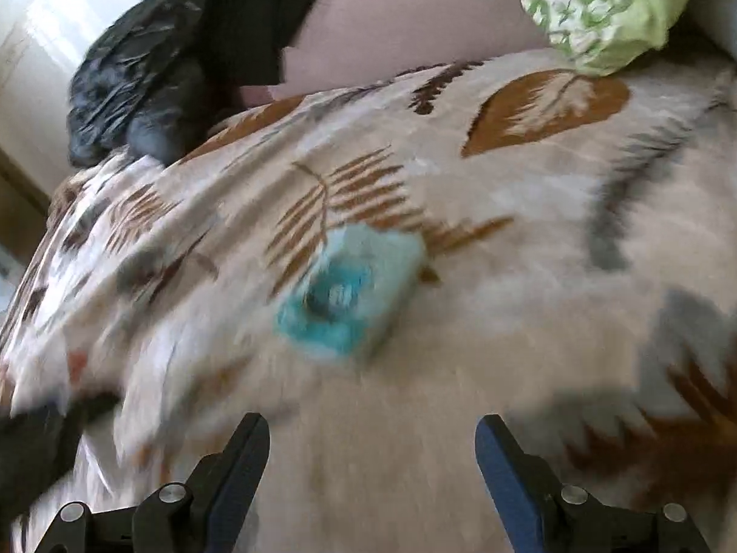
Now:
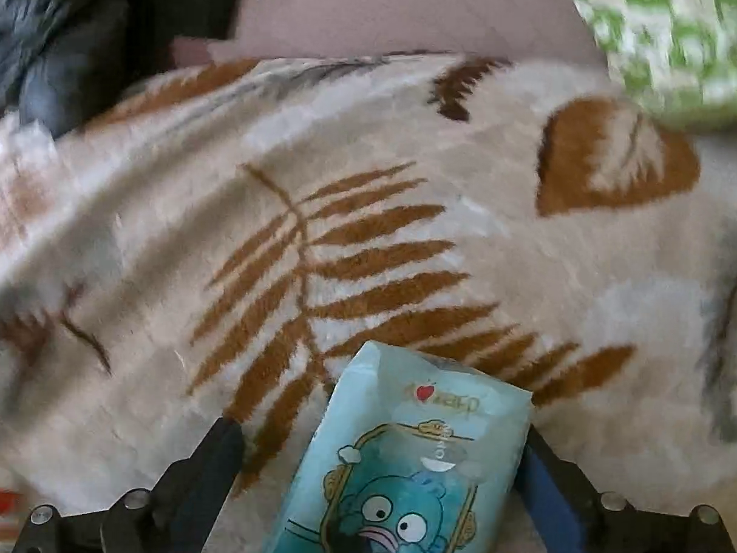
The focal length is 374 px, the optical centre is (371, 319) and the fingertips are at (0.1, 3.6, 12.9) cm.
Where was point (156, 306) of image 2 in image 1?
[245, 240]
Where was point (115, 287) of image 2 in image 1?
[222, 235]
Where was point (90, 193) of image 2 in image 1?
[200, 192]
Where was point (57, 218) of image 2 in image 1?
[178, 209]
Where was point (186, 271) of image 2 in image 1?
[262, 221]
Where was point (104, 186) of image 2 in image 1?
[209, 187]
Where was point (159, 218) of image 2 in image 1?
[246, 197]
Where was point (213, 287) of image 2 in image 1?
[278, 226]
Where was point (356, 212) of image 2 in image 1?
[355, 177]
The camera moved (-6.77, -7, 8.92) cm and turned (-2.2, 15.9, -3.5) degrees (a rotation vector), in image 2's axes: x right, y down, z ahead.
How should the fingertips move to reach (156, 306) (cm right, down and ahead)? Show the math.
Same point in image 1: (245, 240)
Lens distortion: too large to triangulate
Estimated depth ≈ 13.5 cm
Right of the camera ≈ -8.8 cm
Down from the camera ≈ -0.5 cm
From the fingertips = (right, down, depth) − fingertips = (-8.8, -0.5, 13.5) − (0.1, 3.6, 12.9) = (-8.9, -4.1, 0.6) cm
Is that point where the fingertips would close? no
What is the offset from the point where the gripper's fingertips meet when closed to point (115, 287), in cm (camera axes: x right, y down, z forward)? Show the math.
Same point in image 1: (222, 235)
Lens distortion: too large to triangulate
Estimated depth ≈ 13.6 cm
Right of the camera ≈ -11.2 cm
Down from the camera ≈ -1.4 cm
From the fingertips = (right, down, depth) − fingertips = (-11.2, -1.4, 13.6) − (0.1, 3.6, 12.9) = (-11.3, -5.0, 0.7) cm
Is that point where the fingertips would close? no
